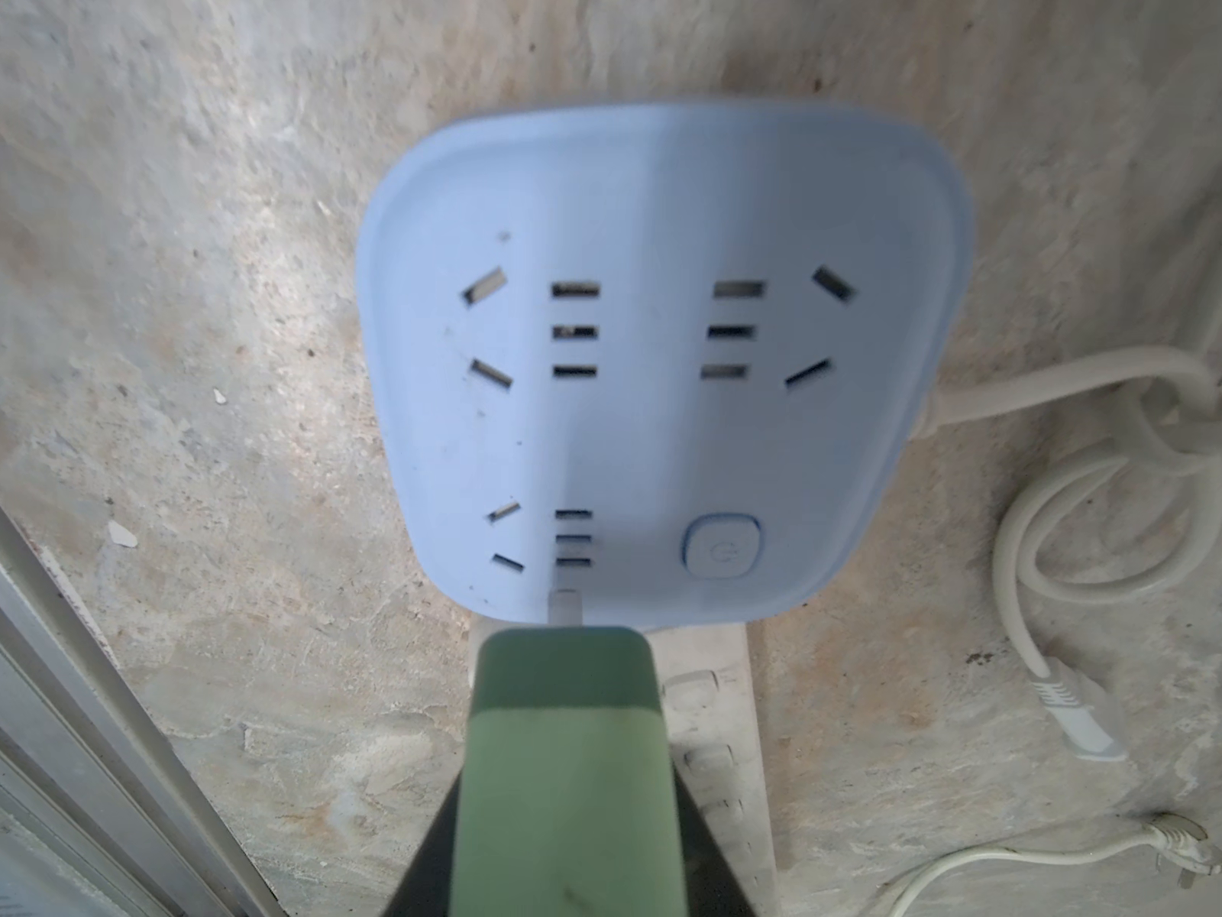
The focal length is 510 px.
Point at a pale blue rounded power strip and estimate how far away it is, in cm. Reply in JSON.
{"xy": [661, 294], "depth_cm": 8.2}
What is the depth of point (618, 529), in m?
0.107
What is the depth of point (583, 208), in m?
0.075
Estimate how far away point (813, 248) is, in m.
0.079
